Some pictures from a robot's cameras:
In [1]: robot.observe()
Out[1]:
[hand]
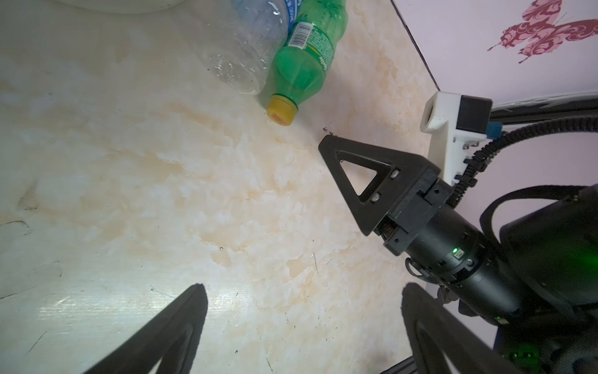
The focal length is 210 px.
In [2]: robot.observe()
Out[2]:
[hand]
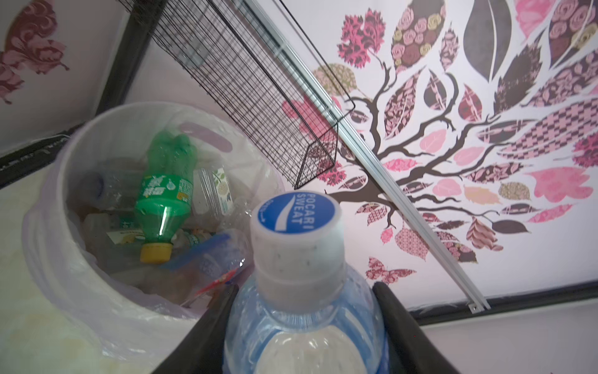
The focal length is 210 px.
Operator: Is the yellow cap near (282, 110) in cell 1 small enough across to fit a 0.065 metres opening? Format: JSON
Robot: {"result": true}
